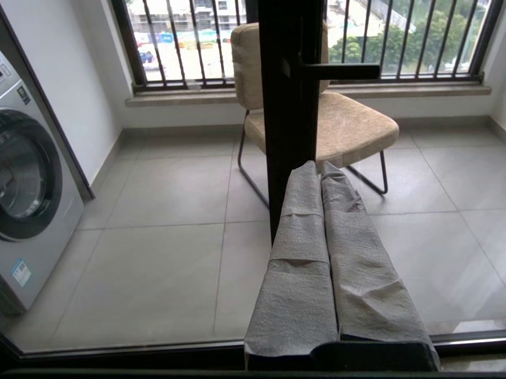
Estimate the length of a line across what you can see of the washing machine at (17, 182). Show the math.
True size ~ 92.6 cm
Endpoints: (17, 74), (17, 312)
Apparent size = 312 - 74 = 238 px
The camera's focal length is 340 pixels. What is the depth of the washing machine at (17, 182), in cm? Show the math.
Distance from the camera = focal length * true size / apparent size = 340 * 92.6 / 238 = 132.3 cm
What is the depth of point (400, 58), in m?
2.285
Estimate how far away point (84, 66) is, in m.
1.884
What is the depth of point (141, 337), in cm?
127.4
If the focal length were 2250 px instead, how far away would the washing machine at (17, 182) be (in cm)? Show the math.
Distance from the camera = focal length * true size / apparent size = 2250 * 92.6 / 238 = 875.4 cm
